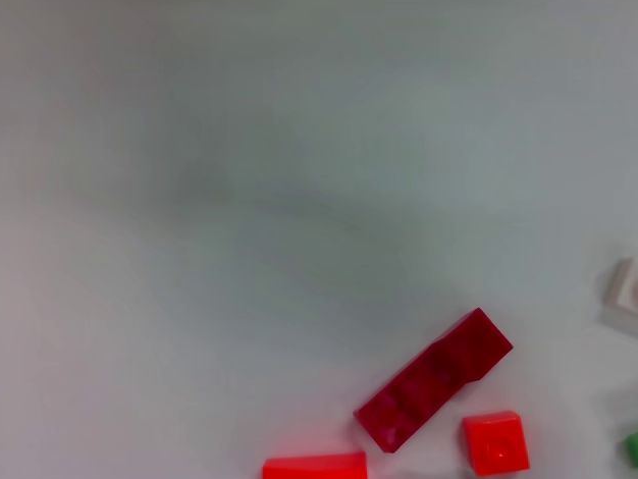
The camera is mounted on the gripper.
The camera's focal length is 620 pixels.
In camera coordinates, the spot at <550, 217> has a depth of 19.9cm.
The segment joining the spot at <546, 31> and the spot at <312, 404> has a length of 14.3cm.
From the spot at <367, 241> to the spot at <385, 109> it is 4.4cm.
The estimated distance from the spot at <25, 215> to the spot at <550, 217> is 17.2cm.
From the lens, the spot at <614, 467> is about 19.0cm away.
From where the picture was taken, the spot at <385, 109> is about 20.6cm away.
The spot at <25, 215> lies at roughly 20.9cm from the camera.
